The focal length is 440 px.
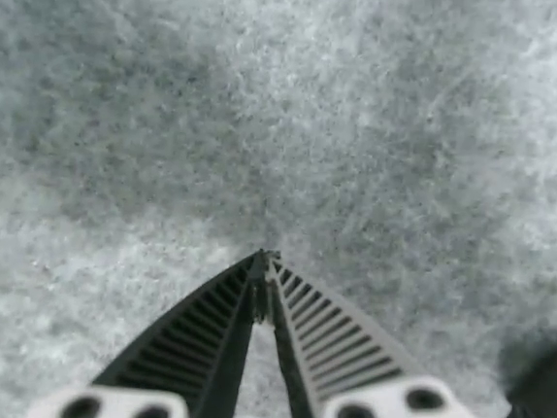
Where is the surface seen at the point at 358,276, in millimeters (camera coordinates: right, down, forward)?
(26, 22, 141)

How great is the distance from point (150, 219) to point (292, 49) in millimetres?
68

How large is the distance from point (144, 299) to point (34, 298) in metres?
0.03

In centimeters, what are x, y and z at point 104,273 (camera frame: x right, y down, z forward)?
(-5.4, 2.0, 13.7)

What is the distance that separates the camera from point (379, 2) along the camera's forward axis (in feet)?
0.43

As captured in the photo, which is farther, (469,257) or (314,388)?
(469,257)

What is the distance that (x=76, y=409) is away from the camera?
0.07 metres

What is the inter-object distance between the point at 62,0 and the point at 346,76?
0.09 m

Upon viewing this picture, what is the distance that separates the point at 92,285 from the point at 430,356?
4.37 inches

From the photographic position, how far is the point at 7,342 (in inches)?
5.39

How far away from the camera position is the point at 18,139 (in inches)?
5.15

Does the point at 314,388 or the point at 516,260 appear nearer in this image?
the point at 314,388

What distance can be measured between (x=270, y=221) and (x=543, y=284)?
0.304ft

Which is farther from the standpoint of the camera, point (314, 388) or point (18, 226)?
point (18, 226)

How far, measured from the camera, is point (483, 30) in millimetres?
135

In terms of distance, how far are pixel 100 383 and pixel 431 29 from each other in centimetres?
12.9

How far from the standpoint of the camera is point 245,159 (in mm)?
135

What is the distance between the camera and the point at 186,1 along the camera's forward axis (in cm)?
12.9

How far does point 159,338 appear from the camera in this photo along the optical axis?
0.09 m

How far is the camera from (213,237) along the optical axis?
0.14 metres

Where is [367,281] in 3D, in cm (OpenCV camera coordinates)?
(2.9, 2.3, 14.2)
